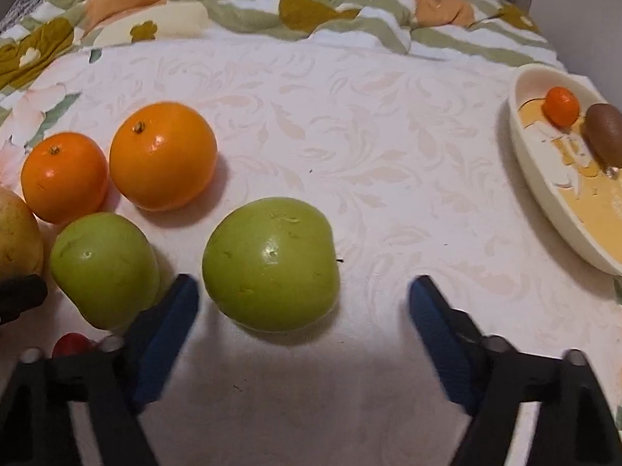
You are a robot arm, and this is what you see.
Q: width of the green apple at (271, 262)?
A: approx. 5.0 centimeters
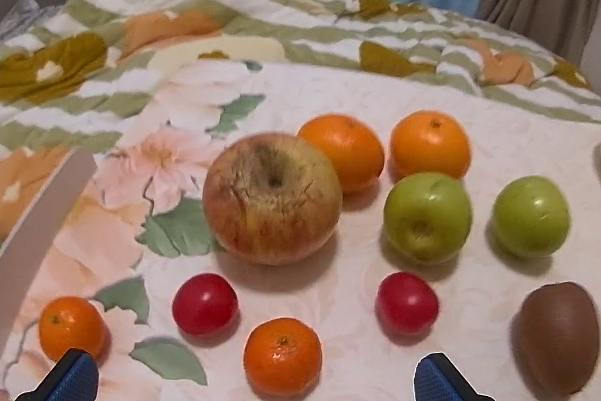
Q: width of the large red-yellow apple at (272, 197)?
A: approx. 6.9 centimeters
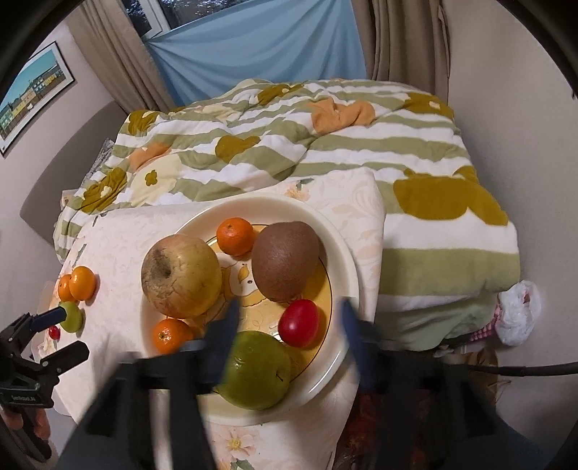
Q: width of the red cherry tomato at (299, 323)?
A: approx. 2.6 centimeters
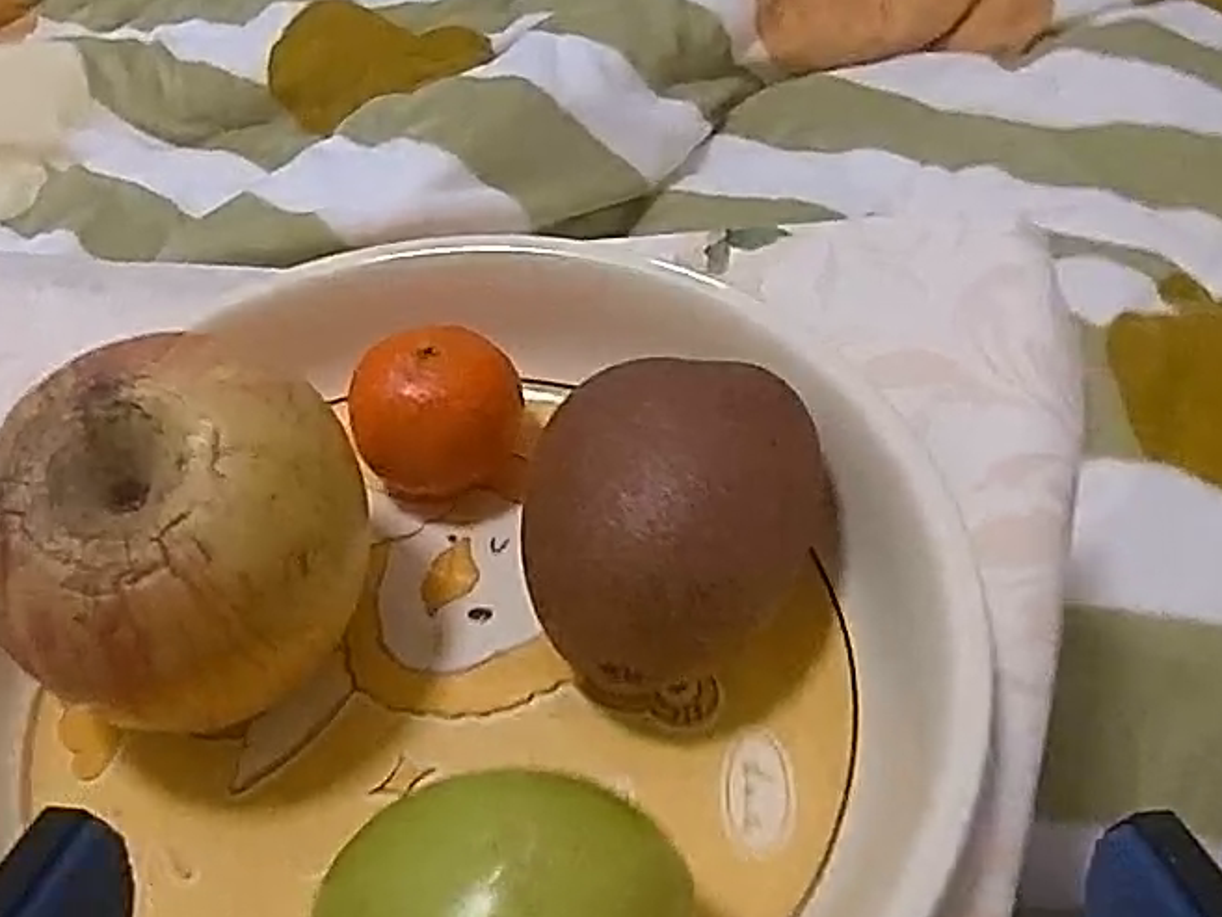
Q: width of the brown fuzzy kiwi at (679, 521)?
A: approx. 5.4 centimeters
